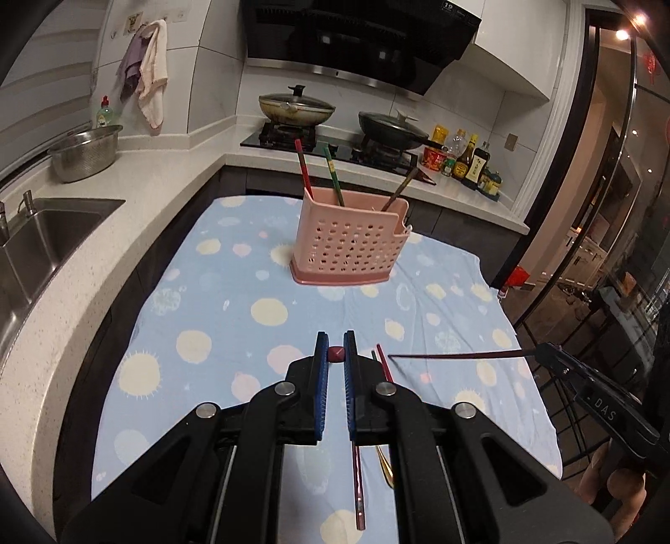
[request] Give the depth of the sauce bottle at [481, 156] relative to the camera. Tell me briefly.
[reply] Looks like 104.3 cm.
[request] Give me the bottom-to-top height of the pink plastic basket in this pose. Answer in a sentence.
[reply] It's 14.1 cm tall.
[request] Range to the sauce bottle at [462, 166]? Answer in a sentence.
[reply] Its depth is about 115.6 cm.
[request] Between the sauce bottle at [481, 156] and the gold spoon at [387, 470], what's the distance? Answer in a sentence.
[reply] It comes to 132.9 cm.
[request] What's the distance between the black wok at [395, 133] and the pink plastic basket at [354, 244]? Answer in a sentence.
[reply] I'd say 74.2 cm.
